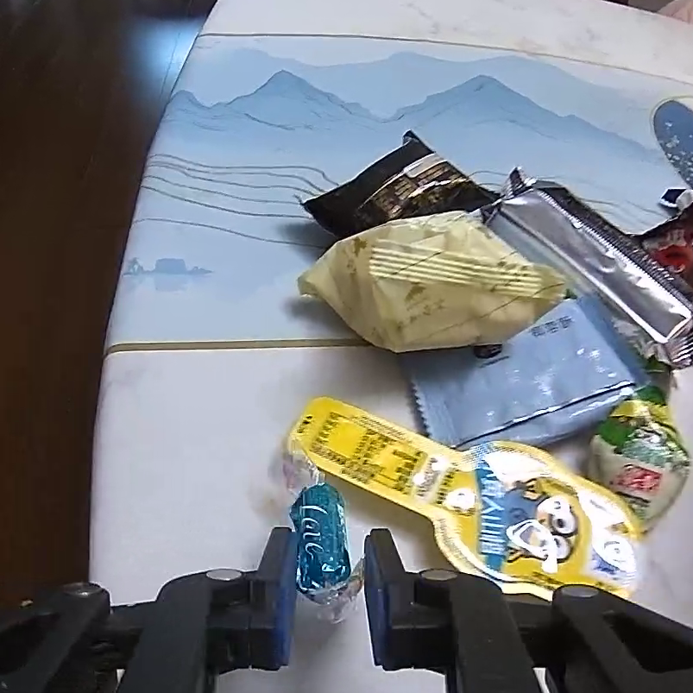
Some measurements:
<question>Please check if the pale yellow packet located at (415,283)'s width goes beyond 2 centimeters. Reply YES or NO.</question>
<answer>YES</answer>
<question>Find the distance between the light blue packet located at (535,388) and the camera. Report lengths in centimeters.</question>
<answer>21.9</answer>
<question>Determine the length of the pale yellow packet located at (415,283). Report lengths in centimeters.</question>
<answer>9.5</answer>
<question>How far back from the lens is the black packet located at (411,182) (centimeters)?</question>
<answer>25.8</answer>
